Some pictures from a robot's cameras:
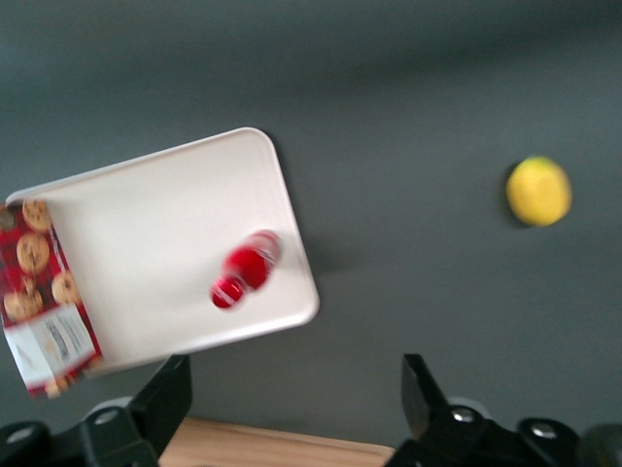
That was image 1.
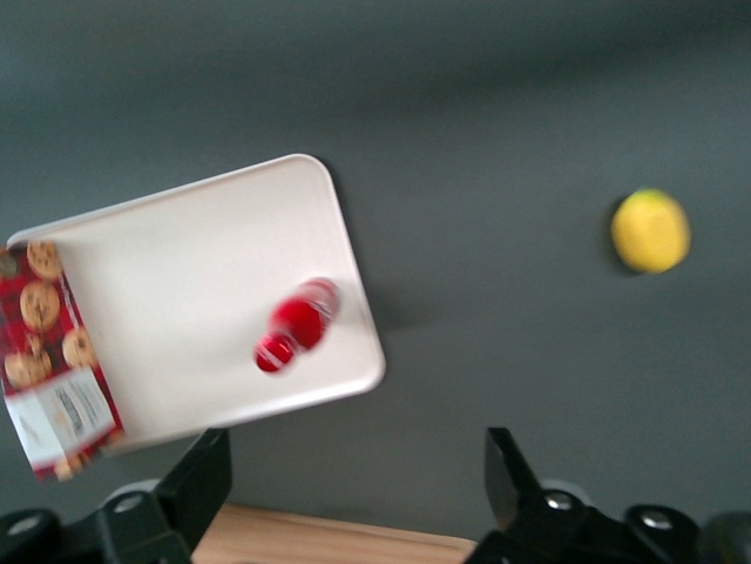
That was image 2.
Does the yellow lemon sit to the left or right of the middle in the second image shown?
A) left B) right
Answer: B
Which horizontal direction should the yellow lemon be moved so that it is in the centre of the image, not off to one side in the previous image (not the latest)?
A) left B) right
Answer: A
